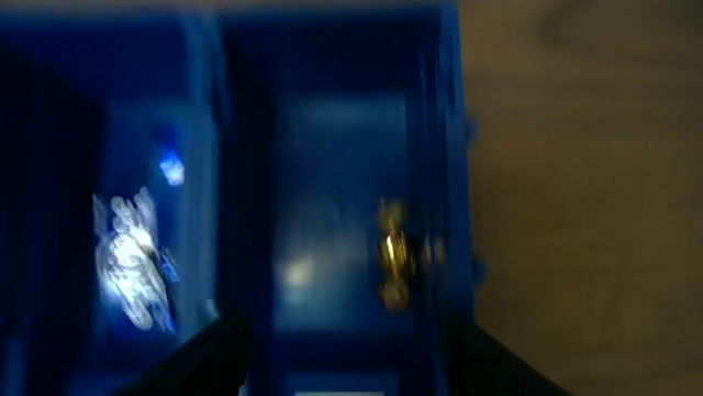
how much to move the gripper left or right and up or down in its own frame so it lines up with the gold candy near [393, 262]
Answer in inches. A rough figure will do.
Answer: right: 1 / down: 2
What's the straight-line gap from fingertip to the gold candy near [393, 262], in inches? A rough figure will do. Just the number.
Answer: 4
